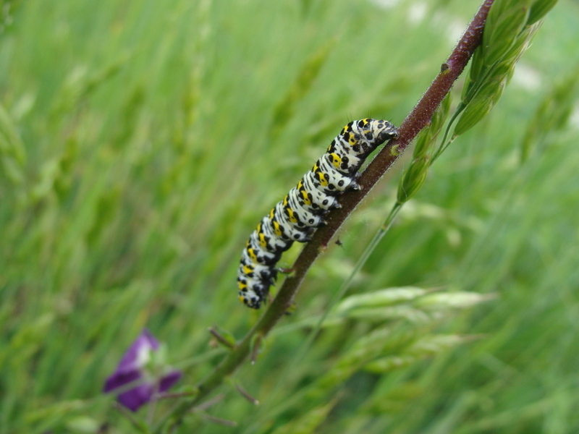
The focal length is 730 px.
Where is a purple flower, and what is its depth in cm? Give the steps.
Location: (141, 373)
Opposite edges: (124, 406), (158, 341)
Span in the image = sqrt((158 - 124)**2 + (406 - 341)**2) = 73 px
Actual span ~ 1.5 cm
Depth = focal length * actual span / span in the image = 730 * 1.5 / 73 = 15.0 cm
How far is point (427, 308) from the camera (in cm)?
12.3
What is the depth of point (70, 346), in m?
0.171
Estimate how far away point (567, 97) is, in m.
0.149
